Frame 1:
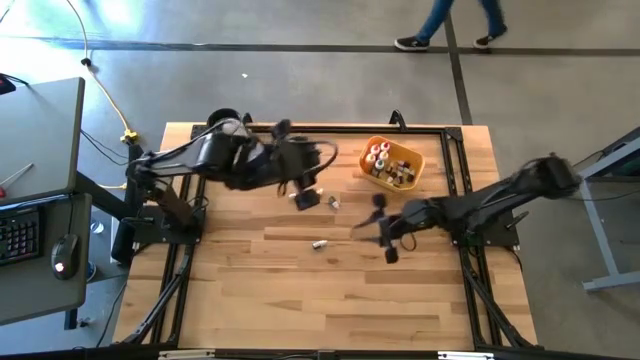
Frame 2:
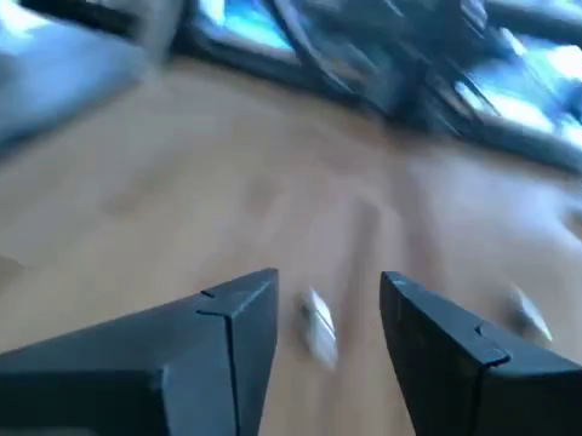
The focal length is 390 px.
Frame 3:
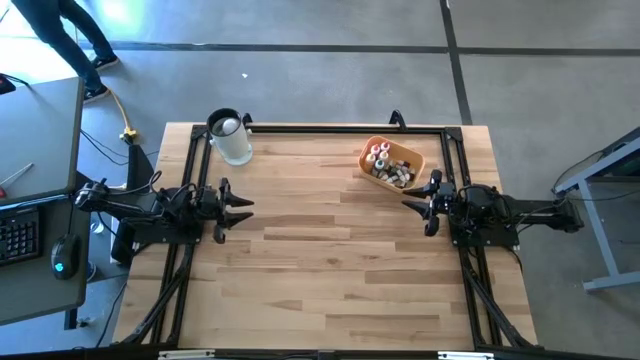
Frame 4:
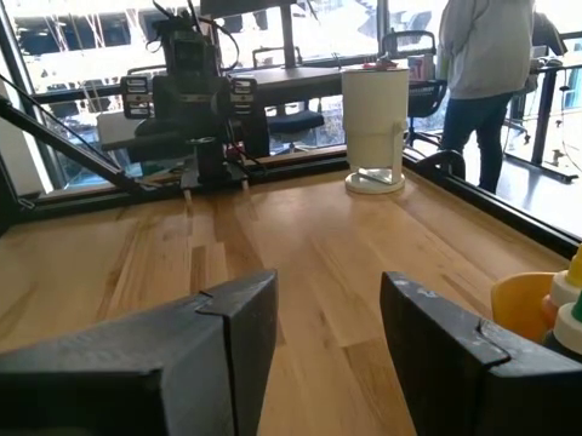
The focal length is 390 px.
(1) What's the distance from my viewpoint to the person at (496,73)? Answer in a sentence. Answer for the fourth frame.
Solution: The depth of the person at (496,73) is 70.0 inches.
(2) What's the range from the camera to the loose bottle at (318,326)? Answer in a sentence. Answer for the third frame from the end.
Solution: The camera sees the loose bottle at (318,326) at a depth of 11.3 inches.
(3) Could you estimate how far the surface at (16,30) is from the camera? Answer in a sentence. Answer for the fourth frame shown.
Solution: The estimated depth of the surface at (16,30) from the camera is 119.0 inches.
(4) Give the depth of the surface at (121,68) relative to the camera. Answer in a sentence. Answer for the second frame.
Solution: The distance between the lens and the surface at (121,68) is 20.8 inches.
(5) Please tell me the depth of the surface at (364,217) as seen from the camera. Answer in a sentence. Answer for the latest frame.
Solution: The distance between the camera and the surface at (364,217) comes out to 22.6 inches.
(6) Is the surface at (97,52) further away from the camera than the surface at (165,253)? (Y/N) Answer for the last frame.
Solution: Y
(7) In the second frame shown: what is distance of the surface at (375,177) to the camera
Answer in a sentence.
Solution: The surface at (375,177) is at a depth of 17.9 inches.
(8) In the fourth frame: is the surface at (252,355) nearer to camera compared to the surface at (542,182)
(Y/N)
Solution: Y
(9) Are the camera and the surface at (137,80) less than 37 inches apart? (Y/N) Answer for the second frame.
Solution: Y
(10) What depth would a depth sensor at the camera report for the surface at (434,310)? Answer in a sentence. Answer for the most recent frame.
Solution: The distance between the camera and the surface at (434,310) comes out to 3.1 inches.
